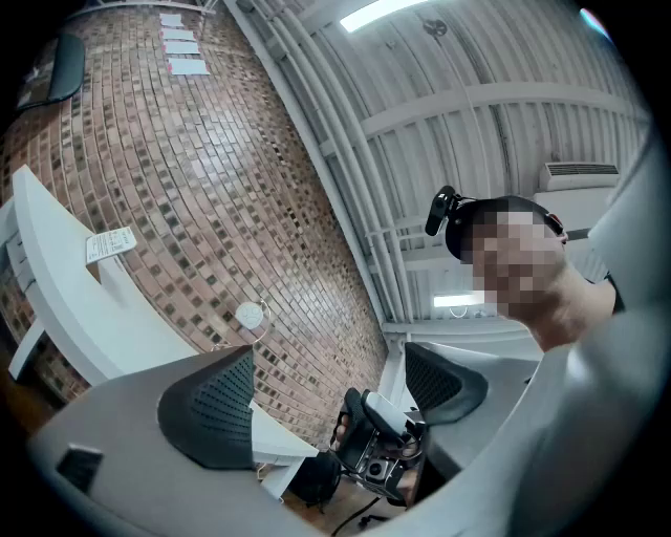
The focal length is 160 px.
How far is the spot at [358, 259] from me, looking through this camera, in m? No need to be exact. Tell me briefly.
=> The spot at [358, 259] is at a depth of 2.0 m.
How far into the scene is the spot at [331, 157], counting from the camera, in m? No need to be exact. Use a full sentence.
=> Looking through the camera, the spot at [331, 157] is about 1.9 m away.
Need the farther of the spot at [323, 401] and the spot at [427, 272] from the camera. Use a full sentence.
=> Between the spot at [323, 401] and the spot at [427, 272], the one lying at greater depth is the spot at [427, 272].
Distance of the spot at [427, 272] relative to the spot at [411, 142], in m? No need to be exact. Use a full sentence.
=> The distance separating the spot at [411, 142] and the spot at [427, 272] is roughly 1.9 m.
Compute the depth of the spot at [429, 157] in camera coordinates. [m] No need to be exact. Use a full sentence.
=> In this image, the depth of the spot at [429, 157] is roughly 1.4 m.
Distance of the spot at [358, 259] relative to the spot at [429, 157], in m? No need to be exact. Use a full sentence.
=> The direct distance between the spot at [429, 157] and the spot at [358, 259] works out to 1.5 m.
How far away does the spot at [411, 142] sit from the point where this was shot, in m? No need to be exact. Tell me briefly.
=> The spot at [411, 142] is at a depth of 1.4 m.
